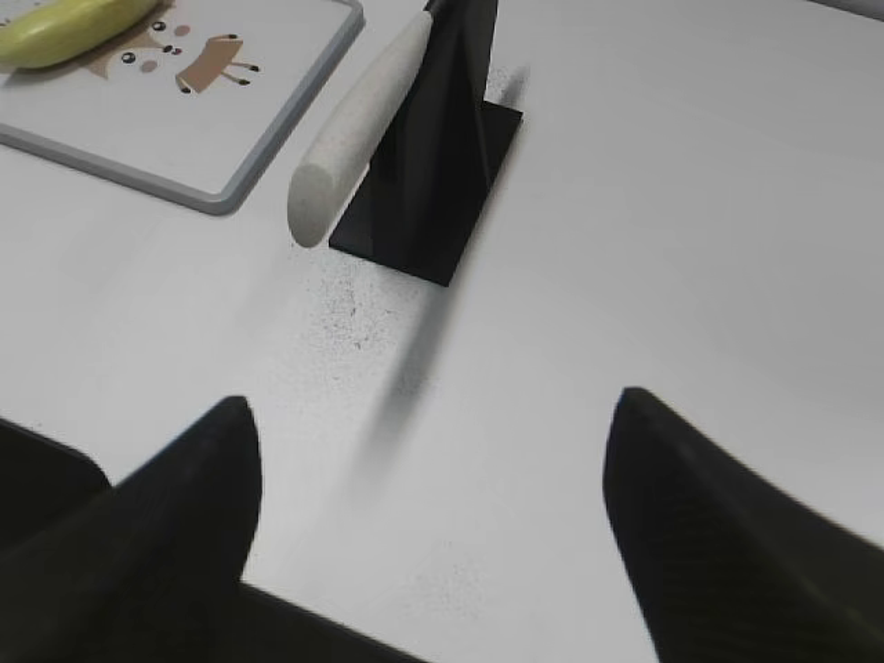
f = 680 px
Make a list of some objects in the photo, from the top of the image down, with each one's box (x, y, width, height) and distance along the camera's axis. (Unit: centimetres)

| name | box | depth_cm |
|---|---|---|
| black metal bookend | [330, 0, 192, 286] | 38.3 |
| yellow banana | [0, 0, 159, 69] | 44.7 |
| gray tray | [0, 0, 365, 214] | 45.3 |
| white cylindrical object | [287, 11, 145, 236] | 24.9 |
| black metal bookend | [604, 388, 280, 275] | 8.2 |

